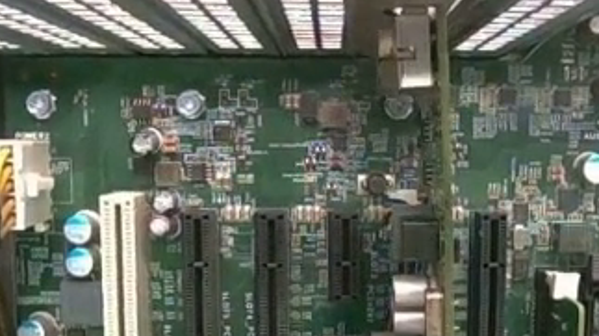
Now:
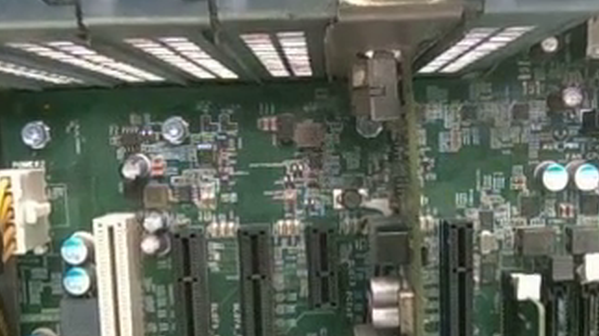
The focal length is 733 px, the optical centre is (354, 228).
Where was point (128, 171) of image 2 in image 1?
[139, 146]
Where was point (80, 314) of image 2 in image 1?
[82, 298]
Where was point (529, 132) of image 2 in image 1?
[570, 121]
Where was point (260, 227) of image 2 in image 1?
[278, 211]
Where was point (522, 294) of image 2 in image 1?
[558, 293]
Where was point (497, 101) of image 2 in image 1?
[538, 85]
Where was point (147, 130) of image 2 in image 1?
[160, 104]
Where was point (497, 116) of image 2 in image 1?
[537, 101]
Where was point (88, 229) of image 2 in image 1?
[93, 207]
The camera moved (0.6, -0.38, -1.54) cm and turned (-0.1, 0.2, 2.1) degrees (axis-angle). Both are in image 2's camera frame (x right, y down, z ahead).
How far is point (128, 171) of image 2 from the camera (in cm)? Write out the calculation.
Same point in image 1: (139, 146)
Lens distortion: small
Corrected for the turn = (139, 146) rotated by (0.1, -0.2, -2.1) degrees = (133, 153)
Parallax in y = 153 - 171 = -18 px
Pixels from centre = 153 - 228 = -75 px
Depth = (focal length * move down - pixels from centre * move ahead) / parallax = (733 * (-0.38) - (-75) * (-1.54)) / (-18) = (-278.54 - 115.5) / (-18) = -394.04 / (-18) = 21.9 cm
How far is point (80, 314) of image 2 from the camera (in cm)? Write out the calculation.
Same point in image 1: (82, 298)
Lens distortion: small
Corrected for the turn = (82, 298) rotated by (0.1, -0.2, -2.1) degrees = (82, 307)
Parallax in y = 307 - 314 = -7 px, too small to triangulate
Estimated depth ~ 22.1 cm
